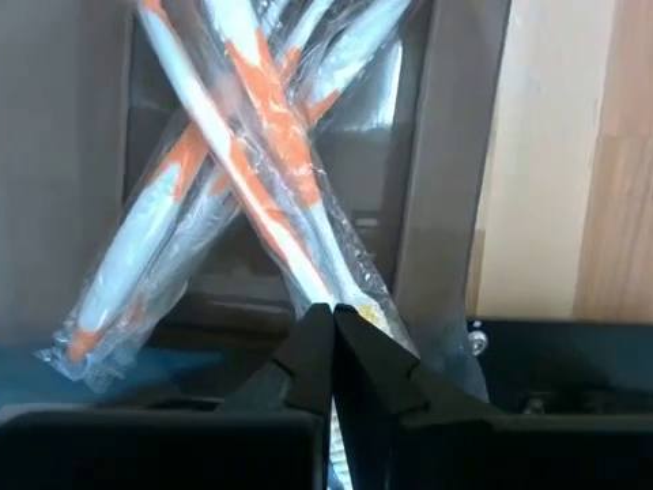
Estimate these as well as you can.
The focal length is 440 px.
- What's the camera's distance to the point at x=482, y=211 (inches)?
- about 7.7 in
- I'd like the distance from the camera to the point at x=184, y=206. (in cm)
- about 14.4 cm
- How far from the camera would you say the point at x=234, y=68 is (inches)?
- about 5.5 in
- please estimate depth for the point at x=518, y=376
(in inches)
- about 7.2 in
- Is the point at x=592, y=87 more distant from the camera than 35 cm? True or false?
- false
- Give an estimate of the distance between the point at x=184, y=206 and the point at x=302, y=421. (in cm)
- about 12.1 cm
